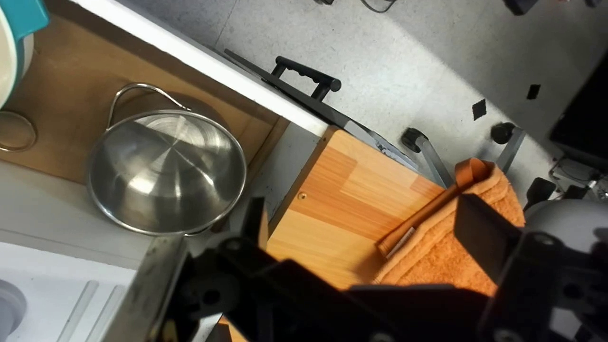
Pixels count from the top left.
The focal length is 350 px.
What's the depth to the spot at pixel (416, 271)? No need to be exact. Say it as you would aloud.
thirty-five centimetres
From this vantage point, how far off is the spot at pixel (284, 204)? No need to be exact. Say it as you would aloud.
twenty-nine centimetres
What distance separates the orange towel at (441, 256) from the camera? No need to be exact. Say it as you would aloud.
thirty-six centimetres
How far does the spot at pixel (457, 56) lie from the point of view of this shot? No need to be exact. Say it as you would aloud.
one hundred centimetres
